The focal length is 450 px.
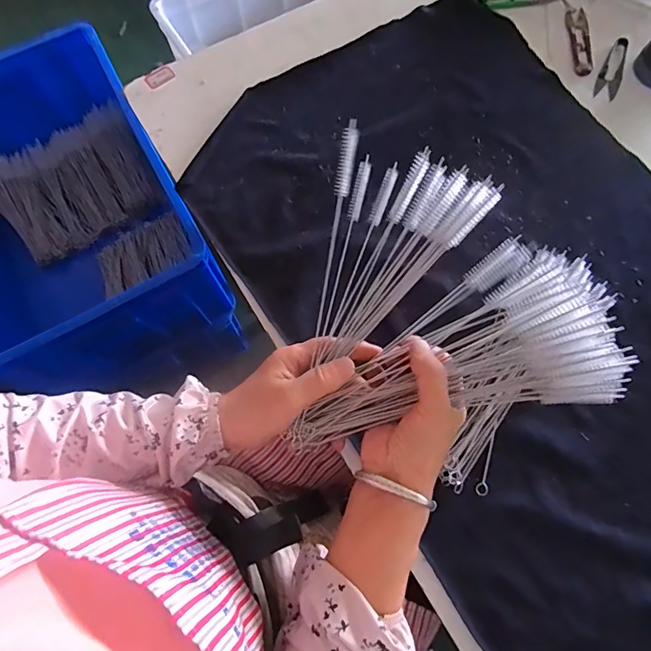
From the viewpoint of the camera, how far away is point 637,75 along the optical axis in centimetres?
57.0

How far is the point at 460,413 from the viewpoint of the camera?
34.8 centimetres

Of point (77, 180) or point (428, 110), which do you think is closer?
point (428, 110)

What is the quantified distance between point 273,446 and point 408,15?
585 mm

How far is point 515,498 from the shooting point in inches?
16.05

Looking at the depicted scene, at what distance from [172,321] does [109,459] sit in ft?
1.835

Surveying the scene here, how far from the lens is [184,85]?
573 millimetres

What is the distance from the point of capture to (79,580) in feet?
0.767

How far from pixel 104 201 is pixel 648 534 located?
1.095 m

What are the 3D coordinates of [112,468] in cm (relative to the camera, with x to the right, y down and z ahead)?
(-16.3, 11.0, 34.6)

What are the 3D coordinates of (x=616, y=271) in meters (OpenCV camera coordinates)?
(0.310, -0.058, 0.480)

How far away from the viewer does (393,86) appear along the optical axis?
0.565m

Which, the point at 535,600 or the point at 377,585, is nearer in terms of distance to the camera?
the point at 377,585

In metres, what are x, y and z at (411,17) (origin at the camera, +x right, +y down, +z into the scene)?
(0.115, -0.412, 0.605)

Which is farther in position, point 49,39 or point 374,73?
point 49,39

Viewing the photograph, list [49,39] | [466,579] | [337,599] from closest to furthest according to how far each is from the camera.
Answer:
[337,599]
[466,579]
[49,39]

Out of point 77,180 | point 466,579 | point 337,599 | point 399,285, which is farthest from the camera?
point 77,180

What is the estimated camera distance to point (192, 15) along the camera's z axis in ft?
3.153

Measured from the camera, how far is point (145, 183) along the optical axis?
3.338 feet

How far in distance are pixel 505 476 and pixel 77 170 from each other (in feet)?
3.447

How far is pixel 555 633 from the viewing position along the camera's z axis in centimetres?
37.8

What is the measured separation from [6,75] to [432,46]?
2.731 ft

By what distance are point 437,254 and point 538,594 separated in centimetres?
30.3
